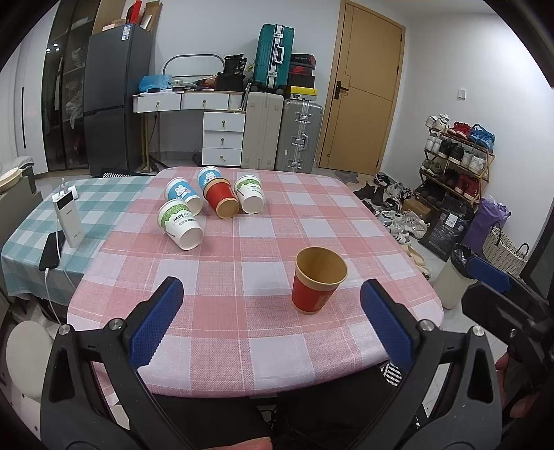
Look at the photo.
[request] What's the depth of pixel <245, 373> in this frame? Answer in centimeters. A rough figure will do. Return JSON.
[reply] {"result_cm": 21}
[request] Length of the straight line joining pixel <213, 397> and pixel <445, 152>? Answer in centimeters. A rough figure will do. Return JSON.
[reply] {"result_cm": 216}
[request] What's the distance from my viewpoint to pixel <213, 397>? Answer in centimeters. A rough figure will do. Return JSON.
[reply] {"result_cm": 19}
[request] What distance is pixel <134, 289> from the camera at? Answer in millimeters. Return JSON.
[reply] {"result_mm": 283}
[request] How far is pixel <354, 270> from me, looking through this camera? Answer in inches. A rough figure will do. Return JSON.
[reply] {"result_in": 16}
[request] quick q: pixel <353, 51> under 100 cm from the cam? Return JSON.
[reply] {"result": false}
